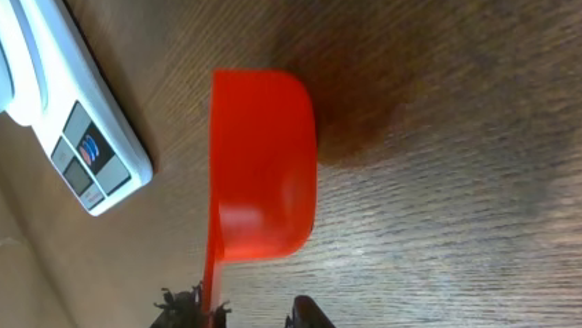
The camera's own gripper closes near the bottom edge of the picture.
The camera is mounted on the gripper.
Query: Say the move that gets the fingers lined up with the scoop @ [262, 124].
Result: 0.004 m to the right and 0.028 m up
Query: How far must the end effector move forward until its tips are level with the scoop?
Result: ~0.040 m
